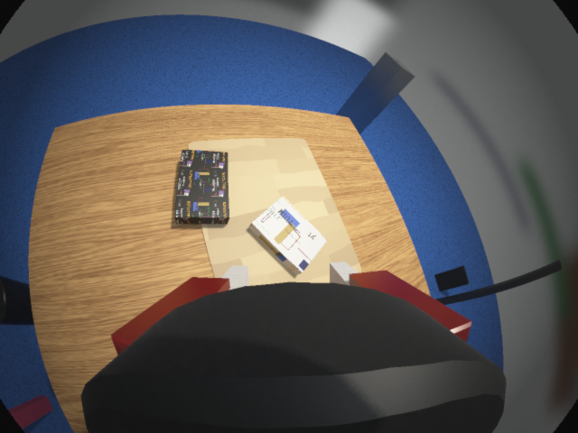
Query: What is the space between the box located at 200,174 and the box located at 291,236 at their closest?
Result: 3.6 cm
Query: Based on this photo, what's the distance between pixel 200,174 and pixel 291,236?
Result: 18.2 cm
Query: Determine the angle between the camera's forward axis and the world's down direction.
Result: 34°
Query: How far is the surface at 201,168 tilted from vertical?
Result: 90°
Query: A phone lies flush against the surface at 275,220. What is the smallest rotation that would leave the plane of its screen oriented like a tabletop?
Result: 0°
